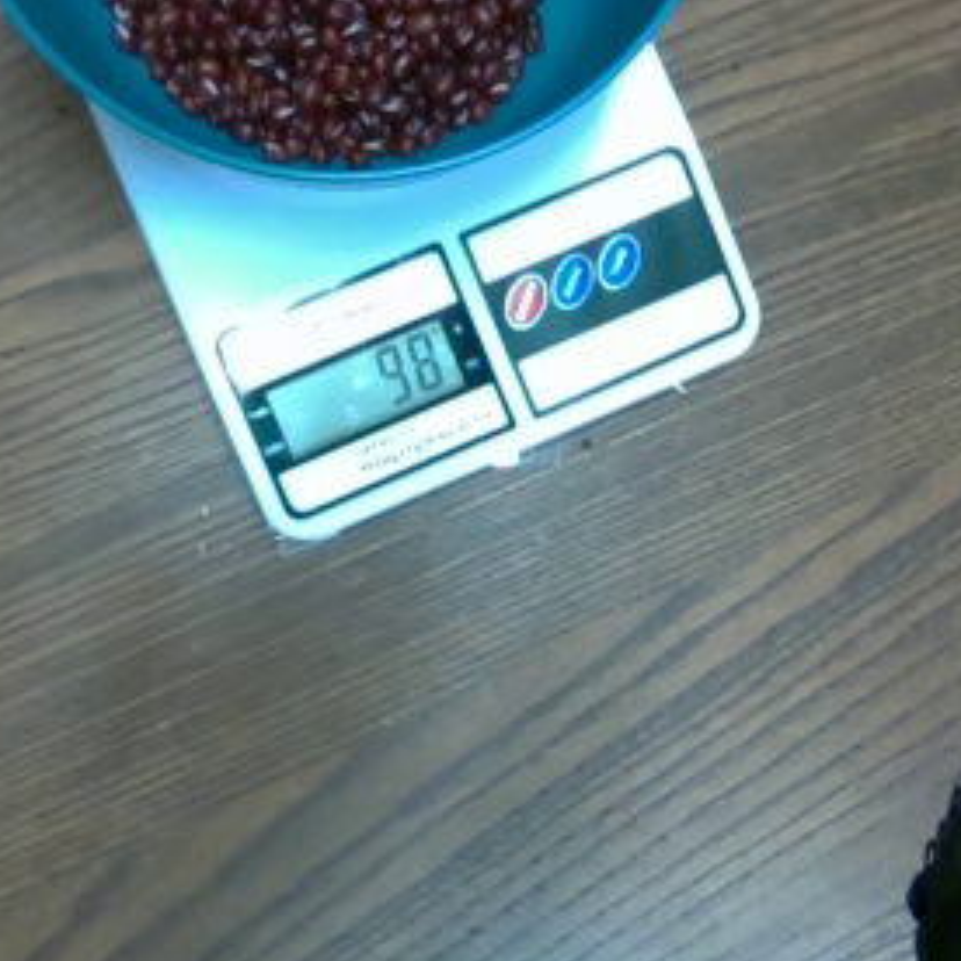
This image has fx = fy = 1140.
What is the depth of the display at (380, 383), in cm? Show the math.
Physical size ~ 5.2 cm
Opposite edges: (281, 427), (453, 351)
Apparent size = sqrt((453 - 281)**2 + (427 - 351)**2) = 188 px
Depth = focal length * physical size / apparent size = 1140 * 5.2 / 188 = 31.5 cm
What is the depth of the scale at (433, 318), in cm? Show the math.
Physical size ~ 15.1 cm
Opposite edges: (190, 333), (693, 137)
Apparent size = sqrt((693 - 190)**2 + (333 - 137)**2) = 540 px
Depth = focal length * physical size / apparent size = 1140 * 15.1 / 540 = 31.9 cm
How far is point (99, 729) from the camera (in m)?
0.323
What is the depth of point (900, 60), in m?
0.348
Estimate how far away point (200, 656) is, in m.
0.325
